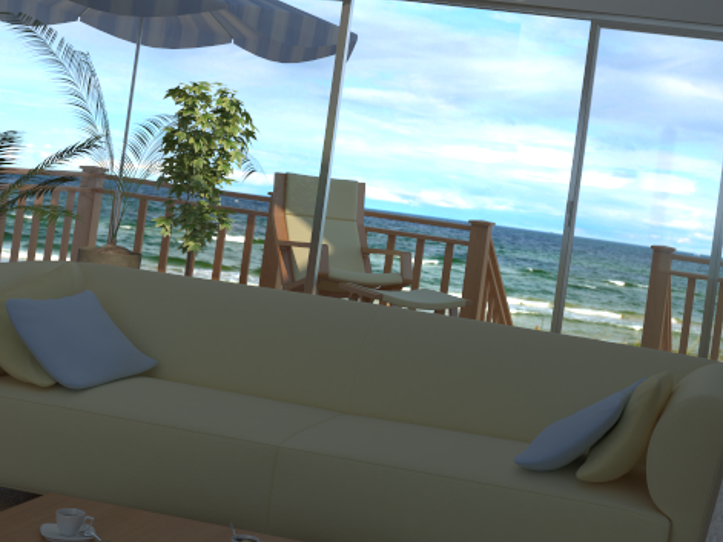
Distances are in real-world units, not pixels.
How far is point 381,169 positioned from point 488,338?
913cm

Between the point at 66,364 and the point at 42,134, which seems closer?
the point at 66,364

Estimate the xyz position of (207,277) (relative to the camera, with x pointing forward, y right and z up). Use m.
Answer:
(7.35, -0.80, -0.03)

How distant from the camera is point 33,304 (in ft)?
13.8

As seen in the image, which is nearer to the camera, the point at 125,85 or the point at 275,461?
the point at 275,461

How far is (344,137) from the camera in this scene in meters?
13.4

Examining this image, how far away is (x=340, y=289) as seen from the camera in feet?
27.5

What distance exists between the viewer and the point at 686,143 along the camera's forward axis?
21.3ft

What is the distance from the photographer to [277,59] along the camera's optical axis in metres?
7.19

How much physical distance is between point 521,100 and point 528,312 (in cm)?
209

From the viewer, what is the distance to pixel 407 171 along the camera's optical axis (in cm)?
1345

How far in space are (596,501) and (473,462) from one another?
14.4 inches

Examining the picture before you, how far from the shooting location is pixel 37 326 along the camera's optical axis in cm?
416

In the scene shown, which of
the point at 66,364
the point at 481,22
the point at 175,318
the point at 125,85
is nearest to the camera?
the point at 66,364

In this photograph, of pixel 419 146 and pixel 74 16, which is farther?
pixel 419 146

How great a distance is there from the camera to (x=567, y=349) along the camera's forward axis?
434 cm

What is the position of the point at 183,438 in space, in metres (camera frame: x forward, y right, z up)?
(3.91, -0.49, -0.46)

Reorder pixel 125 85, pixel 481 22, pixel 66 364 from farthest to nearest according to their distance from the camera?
pixel 481 22, pixel 125 85, pixel 66 364

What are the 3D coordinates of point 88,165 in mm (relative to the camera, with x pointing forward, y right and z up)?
(7536, -1467, 580)

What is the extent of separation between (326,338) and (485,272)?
4566 millimetres

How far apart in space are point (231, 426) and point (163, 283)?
97cm

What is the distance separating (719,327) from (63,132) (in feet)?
12.0

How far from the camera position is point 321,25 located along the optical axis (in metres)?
7.10
